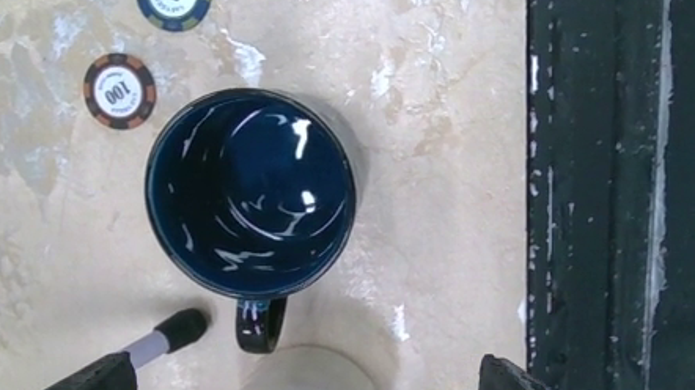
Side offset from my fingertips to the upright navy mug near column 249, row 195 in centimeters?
left by 4.1 cm
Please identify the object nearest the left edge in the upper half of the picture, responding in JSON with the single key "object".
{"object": "poker chip"}
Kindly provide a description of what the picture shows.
The picture shows a view from above of several items on a worn, pale surface, with a dark, scuffed area along the right side.
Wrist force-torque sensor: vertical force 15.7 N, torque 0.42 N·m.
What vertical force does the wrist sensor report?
15.7 N
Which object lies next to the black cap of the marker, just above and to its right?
A dark blue mug lies just above and to the right of the black cap.
